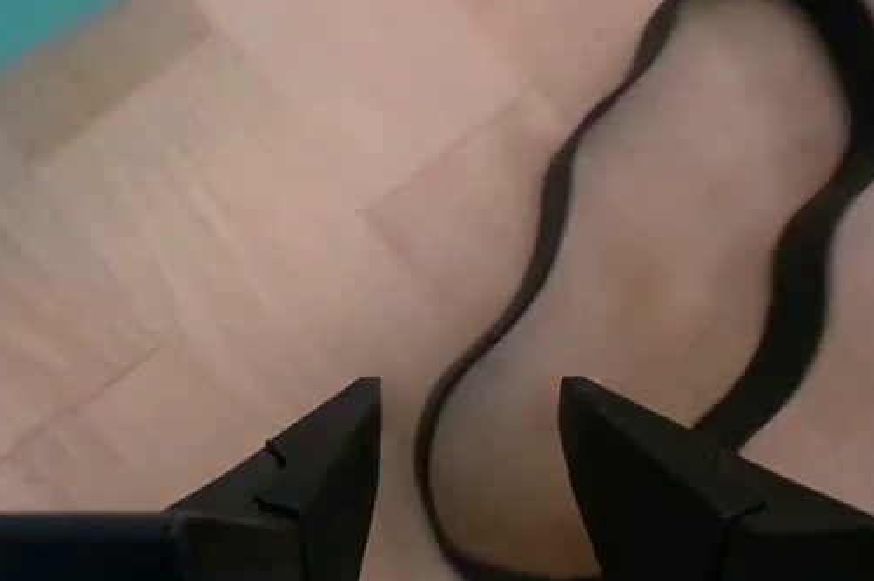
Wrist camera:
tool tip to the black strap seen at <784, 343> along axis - 1.3cm
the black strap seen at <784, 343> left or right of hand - right
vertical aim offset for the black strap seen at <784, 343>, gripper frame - 0.6cm up
